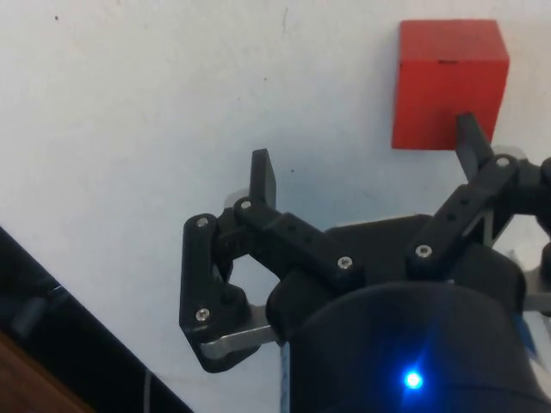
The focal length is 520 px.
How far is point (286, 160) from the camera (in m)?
0.349
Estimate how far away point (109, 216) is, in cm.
41.2
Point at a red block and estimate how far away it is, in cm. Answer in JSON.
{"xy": [447, 83], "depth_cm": 24.5}
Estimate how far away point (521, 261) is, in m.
0.368
